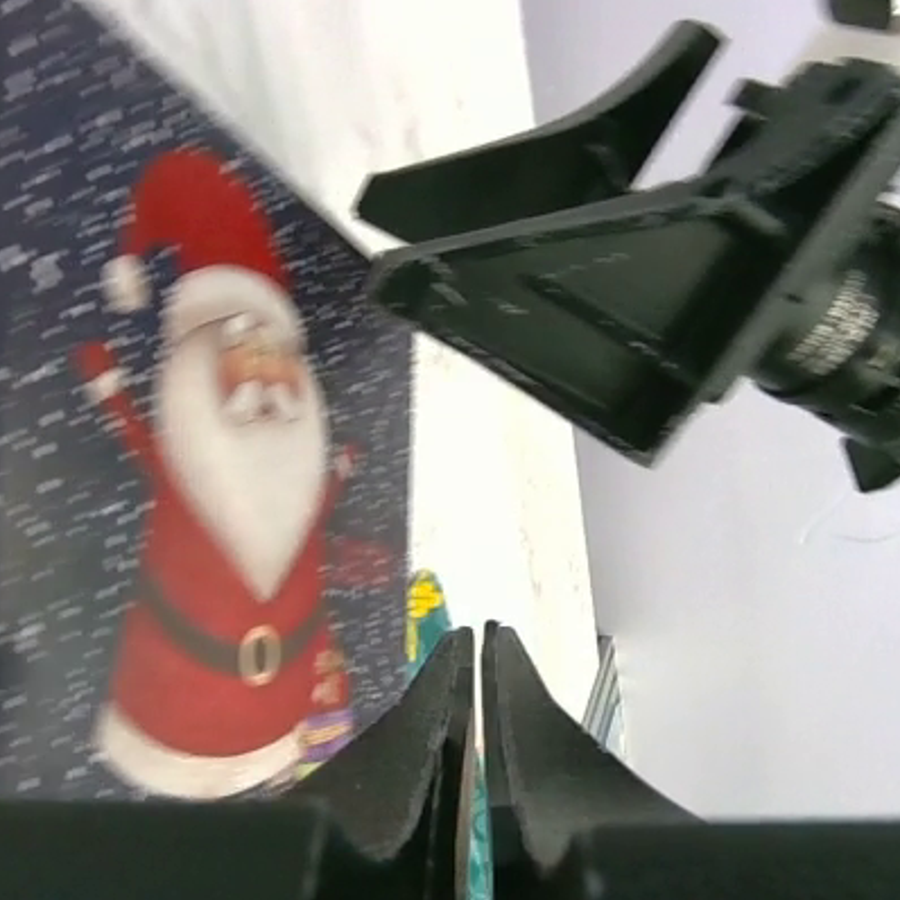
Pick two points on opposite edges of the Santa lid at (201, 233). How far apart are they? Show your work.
Actual span ≈ 3.6 cm
Endpoints: (201, 150), (201, 326)
Span in pixels = 326 - 150 = 176 px
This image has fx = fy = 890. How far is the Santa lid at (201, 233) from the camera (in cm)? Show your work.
Distance from the camera = focal length × actual span / span in pixels = 890 × 3.6 / 176 = 18.2 cm
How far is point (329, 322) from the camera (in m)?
0.223
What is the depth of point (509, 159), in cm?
27.2
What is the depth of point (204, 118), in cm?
17.7
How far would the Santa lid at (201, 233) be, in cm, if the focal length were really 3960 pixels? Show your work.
Distance from the camera = focal length × actual span / span in pixels = 3960 × 3.6 / 176 = 81.0 cm
